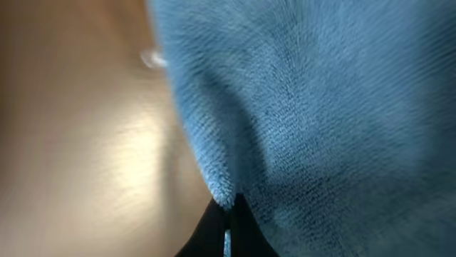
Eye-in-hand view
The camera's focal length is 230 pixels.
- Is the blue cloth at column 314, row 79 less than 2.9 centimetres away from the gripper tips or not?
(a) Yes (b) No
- b
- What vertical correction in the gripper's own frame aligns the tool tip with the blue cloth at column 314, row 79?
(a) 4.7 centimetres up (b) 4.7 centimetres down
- a
